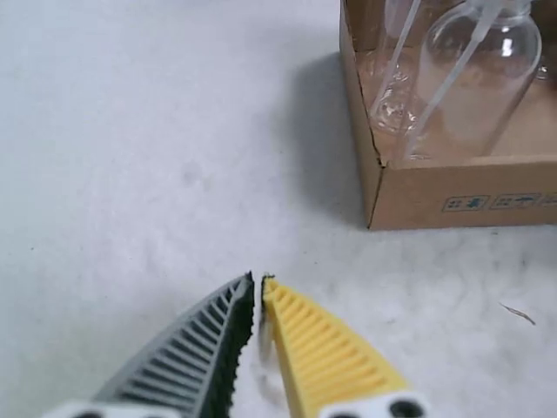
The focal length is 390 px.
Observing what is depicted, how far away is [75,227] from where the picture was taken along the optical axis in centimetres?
21.7

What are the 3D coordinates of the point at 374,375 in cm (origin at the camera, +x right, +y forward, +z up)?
(2.2, 9.1, -3.8)

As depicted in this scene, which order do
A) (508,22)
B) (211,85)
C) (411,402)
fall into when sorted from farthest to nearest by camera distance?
(211,85), (508,22), (411,402)

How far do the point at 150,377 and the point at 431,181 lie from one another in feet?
0.421

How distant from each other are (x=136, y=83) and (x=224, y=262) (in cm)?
15.7

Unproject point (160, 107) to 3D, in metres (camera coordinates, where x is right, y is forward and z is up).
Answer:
(-0.079, 0.261, 0.069)

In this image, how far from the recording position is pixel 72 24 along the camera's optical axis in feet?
1.050

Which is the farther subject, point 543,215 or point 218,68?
point 218,68

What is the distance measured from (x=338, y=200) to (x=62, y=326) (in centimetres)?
15.0

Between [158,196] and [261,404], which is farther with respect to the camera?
[158,196]

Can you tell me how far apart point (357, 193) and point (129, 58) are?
200mm

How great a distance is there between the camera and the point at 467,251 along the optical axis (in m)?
0.189

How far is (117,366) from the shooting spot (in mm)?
176

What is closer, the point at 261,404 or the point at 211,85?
the point at 261,404

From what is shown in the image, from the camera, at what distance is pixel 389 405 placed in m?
0.080

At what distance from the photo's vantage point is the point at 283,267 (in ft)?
0.634

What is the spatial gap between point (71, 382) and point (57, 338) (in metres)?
0.023

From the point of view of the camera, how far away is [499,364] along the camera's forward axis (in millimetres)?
162

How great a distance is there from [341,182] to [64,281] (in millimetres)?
153

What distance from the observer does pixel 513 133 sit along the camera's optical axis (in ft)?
0.759

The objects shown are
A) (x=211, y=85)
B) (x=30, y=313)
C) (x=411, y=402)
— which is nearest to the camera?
(x=411, y=402)

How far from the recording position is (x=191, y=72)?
277 mm

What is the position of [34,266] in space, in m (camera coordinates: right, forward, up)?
(-0.128, 0.206, -0.029)
